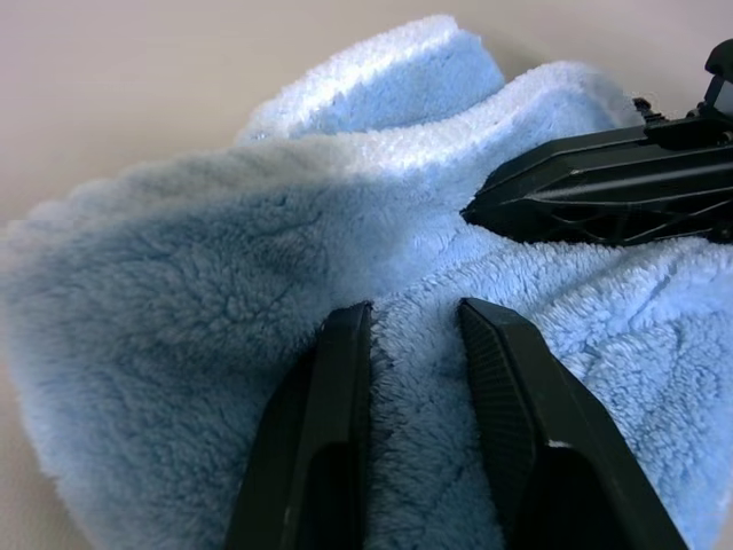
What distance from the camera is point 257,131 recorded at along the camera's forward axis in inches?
3.70

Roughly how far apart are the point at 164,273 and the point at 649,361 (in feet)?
0.302

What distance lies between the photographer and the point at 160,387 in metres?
0.067

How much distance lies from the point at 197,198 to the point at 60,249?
0.066 feet

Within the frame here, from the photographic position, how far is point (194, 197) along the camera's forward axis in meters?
0.070

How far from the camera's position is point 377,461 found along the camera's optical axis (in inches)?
2.94

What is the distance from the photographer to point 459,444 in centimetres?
7.8

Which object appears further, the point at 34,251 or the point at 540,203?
the point at 540,203

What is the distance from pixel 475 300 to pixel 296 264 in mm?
38

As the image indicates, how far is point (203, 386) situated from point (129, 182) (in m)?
0.033

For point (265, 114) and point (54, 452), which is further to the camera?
point (265, 114)

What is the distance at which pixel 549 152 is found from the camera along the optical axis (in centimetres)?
11.3

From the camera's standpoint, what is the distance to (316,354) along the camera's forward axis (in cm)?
7.1

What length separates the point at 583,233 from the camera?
109 millimetres

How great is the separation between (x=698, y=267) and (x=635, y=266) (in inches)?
0.59

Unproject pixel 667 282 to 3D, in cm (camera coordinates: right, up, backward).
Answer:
(6.9, -0.1, -10.2)

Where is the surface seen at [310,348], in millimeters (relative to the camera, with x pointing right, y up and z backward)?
(-10, -13, -81)

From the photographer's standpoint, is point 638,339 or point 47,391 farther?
point 638,339

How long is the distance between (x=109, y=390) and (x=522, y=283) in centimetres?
8.4

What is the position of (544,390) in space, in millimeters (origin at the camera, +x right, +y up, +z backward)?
(25, -16, -64)

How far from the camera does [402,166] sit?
0.309ft
